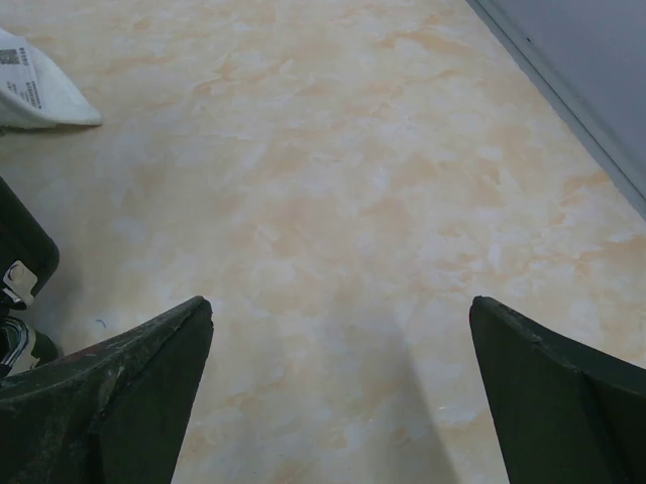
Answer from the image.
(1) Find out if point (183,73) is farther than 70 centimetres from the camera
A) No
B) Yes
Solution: A
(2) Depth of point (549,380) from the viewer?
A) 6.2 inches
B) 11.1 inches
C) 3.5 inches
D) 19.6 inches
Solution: C
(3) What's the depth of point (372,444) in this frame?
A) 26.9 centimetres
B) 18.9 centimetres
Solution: B
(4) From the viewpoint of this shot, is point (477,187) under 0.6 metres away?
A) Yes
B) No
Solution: A
